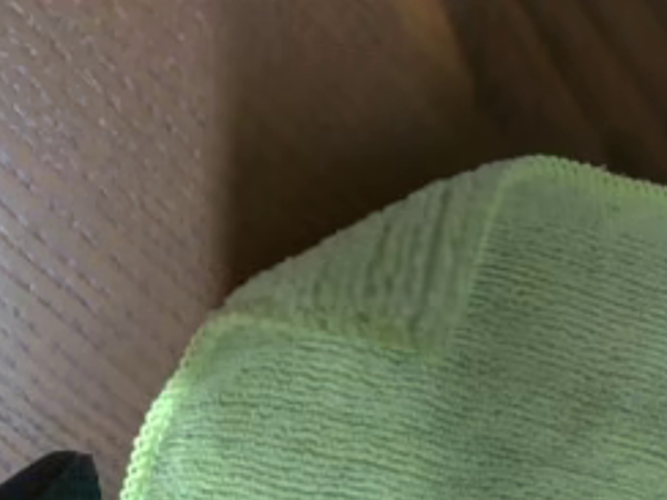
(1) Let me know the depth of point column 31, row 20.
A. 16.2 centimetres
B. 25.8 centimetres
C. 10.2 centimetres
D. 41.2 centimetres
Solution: A.
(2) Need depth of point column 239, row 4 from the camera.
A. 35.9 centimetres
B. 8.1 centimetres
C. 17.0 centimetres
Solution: C.
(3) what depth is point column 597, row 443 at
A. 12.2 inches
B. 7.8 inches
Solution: B.
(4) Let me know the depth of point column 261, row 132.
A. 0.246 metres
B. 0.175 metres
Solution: B.
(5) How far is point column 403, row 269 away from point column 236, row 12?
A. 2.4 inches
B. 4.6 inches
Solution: A.
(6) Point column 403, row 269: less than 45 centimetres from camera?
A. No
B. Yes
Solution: B.
